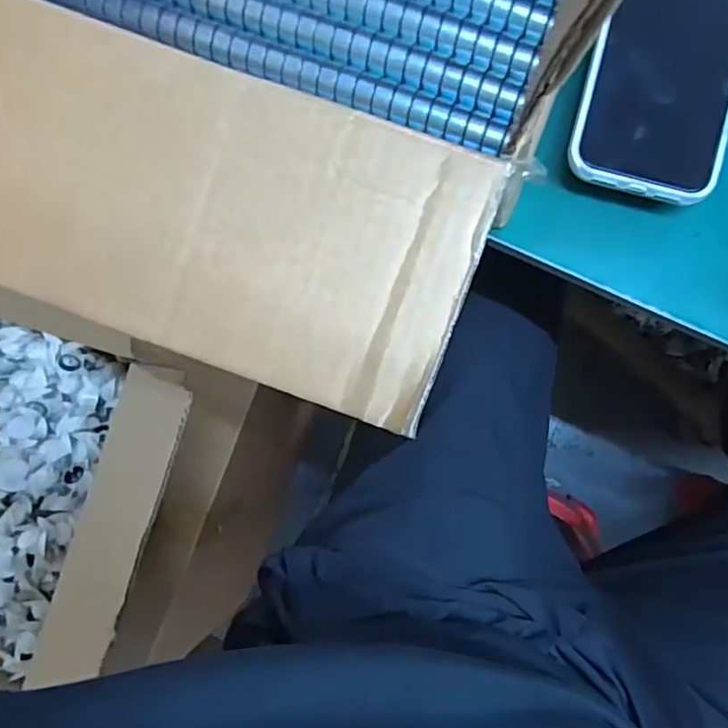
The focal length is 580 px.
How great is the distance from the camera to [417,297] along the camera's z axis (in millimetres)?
241

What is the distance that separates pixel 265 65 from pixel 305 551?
34.4 cm

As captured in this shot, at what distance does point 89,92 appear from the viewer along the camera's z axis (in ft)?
0.879

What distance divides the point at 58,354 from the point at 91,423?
0.083 m

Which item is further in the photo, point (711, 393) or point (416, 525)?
point (711, 393)

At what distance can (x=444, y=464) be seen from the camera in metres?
0.458

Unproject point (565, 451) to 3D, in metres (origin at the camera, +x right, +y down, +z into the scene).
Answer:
(0.371, 0.161, 1.012)

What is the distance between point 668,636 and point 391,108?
455 millimetres

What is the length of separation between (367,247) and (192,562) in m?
0.615

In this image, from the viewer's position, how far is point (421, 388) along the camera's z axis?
0.784 ft

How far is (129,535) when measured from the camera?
565 millimetres

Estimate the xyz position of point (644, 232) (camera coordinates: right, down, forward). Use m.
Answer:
(0.172, -0.080, 0.336)

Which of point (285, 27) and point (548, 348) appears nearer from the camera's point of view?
point (285, 27)

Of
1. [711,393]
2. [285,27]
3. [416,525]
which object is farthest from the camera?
[711,393]

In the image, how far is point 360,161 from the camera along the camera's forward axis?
247 mm

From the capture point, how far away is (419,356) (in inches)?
9.45

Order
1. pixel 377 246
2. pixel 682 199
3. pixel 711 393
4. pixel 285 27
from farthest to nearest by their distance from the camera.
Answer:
pixel 711 393, pixel 285 27, pixel 682 199, pixel 377 246

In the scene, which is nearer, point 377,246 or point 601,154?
point 377,246

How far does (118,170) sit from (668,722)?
519mm

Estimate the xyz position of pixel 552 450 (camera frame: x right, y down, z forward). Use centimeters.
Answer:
(35.0, 16.0, 101.9)

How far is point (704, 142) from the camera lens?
11.86 inches

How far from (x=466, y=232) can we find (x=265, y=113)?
0.313 feet

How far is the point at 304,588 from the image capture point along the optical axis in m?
0.476
